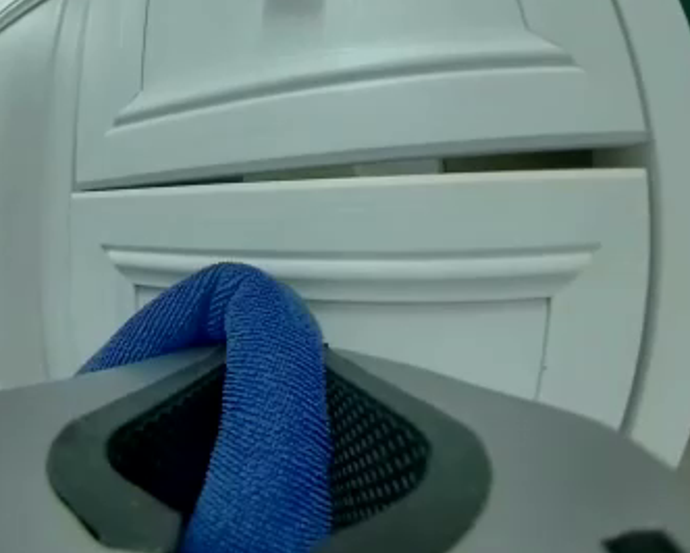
(1) How far is the cloth located at column 260, row 431 from where the picture was taken in cm?
Solution: 8.1 cm
(2) Tell me the distance from the viewpoint to the spot at column 198, row 346. Give it in cm.
Solution: 9.9 cm
(3) Measure the straight-line distance from the cloth located at column 260, row 431 to the spot at column 90, row 298. Give it in cm.
Solution: 12.8 cm
(4) which of the spot at column 146, row 402 and the spot at column 262, row 53 does the camera see from farther away
Solution: The spot at column 262, row 53
(5) Find the difference in distance from the camera, the spot at column 221, row 119 versus the spot at column 158, row 416. Give it in cm.
Solution: 4.4 cm
(6) What's the length of the vector from the spot at column 146, row 402 to the spot at column 198, row 346 in cm?
Solution: 3.4 cm
(7) Please compute the straight-line distance between the spot at column 262, row 53 and the spot at column 221, row 119. Give it in cm.
Solution: 3.6 cm
(8) Is the spot at column 90, row 298 nearer the camera than the spot at column 358, row 28, or is it the reverse?
Solution: The spot at column 358, row 28
